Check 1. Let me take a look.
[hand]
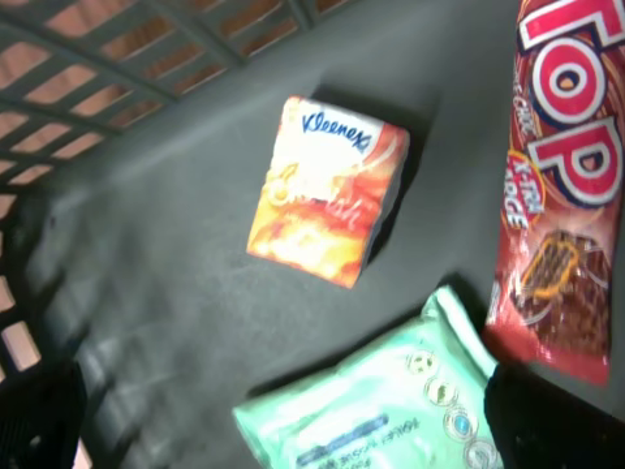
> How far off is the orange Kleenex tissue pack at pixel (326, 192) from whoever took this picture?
0.175 m
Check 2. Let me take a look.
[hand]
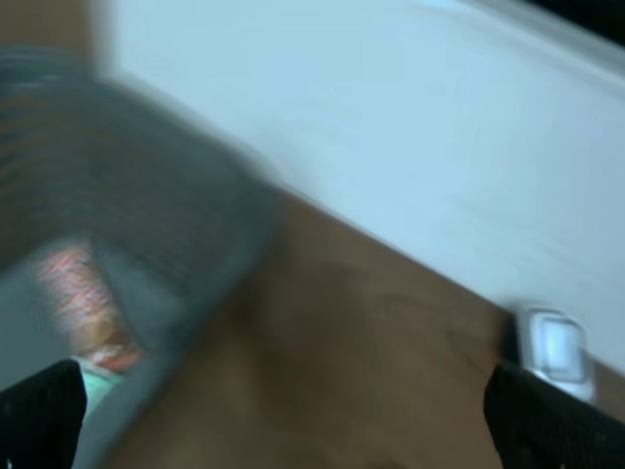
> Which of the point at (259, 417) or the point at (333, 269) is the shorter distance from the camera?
the point at (259, 417)
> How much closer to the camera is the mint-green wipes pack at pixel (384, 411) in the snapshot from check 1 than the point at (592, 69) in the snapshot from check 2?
0.262 m
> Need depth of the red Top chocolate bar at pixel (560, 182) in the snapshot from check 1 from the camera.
0.177 m
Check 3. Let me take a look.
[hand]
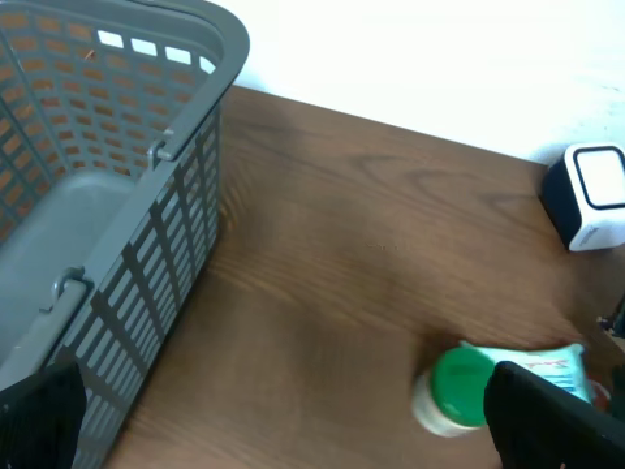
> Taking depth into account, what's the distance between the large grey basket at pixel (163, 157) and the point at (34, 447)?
0.194 m
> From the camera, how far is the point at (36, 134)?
0.464 m
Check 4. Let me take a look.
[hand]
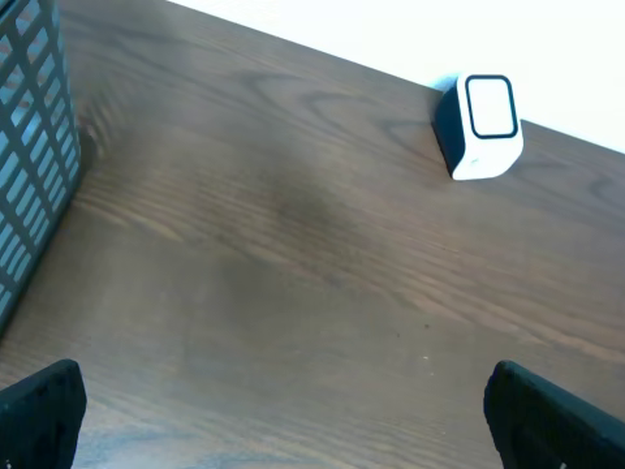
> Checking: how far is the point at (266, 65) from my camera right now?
0.586 m
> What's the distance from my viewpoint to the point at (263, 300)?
0.452 m
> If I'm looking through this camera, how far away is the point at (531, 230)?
0.587 m
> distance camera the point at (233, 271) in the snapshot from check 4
0.456 m
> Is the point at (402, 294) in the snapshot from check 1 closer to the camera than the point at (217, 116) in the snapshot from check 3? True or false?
true
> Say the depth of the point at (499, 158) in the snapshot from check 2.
0.546 m
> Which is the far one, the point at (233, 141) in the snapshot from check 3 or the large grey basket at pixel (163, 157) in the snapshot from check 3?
the point at (233, 141) in the snapshot from check 3
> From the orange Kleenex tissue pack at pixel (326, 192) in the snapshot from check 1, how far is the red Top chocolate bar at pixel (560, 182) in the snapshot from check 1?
0.094 m
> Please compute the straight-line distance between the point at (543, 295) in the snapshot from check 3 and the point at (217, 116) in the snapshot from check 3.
0.451 m
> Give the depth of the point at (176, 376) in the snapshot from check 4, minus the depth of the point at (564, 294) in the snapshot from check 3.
-0.149 m
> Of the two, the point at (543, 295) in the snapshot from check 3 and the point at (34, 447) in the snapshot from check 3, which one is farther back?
the point at (543, 295) in the snapshot from check 3
